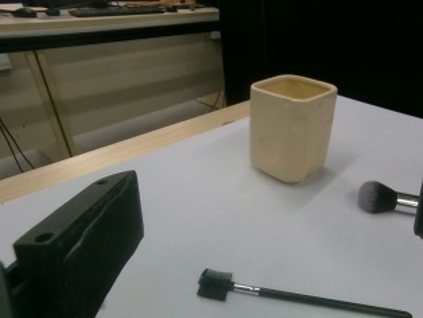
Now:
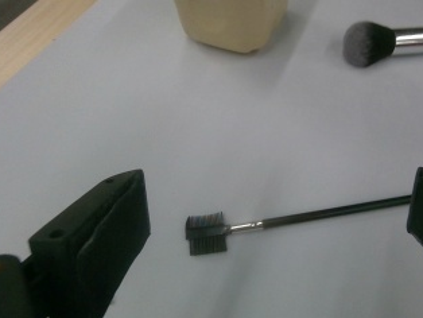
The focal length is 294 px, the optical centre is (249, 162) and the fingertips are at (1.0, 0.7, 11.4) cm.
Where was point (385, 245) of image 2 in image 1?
out of view
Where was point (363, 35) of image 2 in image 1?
[371, 188]
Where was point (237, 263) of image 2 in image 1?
[230, 314]
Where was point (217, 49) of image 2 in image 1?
[269, 176]
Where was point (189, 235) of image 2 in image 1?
[201, 280]
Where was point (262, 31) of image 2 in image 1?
[301, 170]
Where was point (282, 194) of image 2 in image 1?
[281, 277]
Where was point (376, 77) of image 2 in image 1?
[380, 222]
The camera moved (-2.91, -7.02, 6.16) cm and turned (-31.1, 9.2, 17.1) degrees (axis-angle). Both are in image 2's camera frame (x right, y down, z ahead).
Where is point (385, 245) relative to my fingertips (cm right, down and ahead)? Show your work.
In image 1: out of view, so can't triangulate
Estimated depth ≈ 17.8 cm
Right of the camera = (x − centre x) × depth / focal length = (385 − 249) × 17.8 / 294 = 8.2 cm
Down from the camera = (y − centre y) × depth / focal length = (245 − 162) × 17.8 / 294 = 5.0 cm
Offset = (right, down, depth) − fingertips = (8.2, 5.0, 17.8) − (1.0, 0.7, 11.4) = (7.2, 4.3, 6.4) cm
Between the fingers? no
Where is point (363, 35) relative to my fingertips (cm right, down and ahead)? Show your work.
In image 1: (371, 188)
Lens distortion: small
Without the rotation = (371, 188) rotated by (31.1, -9.2, -17.1) degrees = (308, -12)
Shift in x = 308 − 363 = -55 px
Pixels from centre = 308 − 249 = 59 px
Depth = (focal length × move right − pixels from centre × move ahead) / shift = (294 × (-2.91) − 59 × 6.16) / (-55) = (-855.54 − 363.44) / (-55) = -1218.98 / (-55) = 22.2 cm
Right of the camera = (x − centre x) × depth / focal length = (363 − 249) × 22.2 / 294 = 8.6 cm
Down from the camera = (y − centre y) × depth / focal length = (35 − 162) × 22.2 / 294 = -9.6 cm
Offset = (right, down, depth) − fingertips = (8.6, -9.6, 22.2) − (1.0, 0.7, 11.4) = (7.6, -10.3, 10.8) cm
Between the fingers? no
